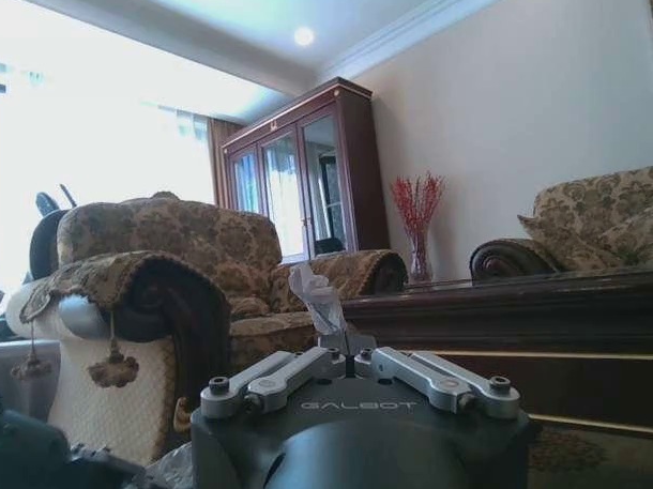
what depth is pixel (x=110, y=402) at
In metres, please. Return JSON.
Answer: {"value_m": 1.167}
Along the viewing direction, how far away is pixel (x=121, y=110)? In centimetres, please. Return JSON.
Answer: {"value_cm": 335.8}
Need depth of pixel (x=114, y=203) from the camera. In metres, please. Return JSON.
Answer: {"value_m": 1.540}
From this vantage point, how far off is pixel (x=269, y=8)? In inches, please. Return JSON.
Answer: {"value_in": 111.5}
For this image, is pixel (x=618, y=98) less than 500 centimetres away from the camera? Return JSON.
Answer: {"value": true}
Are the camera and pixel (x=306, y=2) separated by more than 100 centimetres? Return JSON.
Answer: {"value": true}
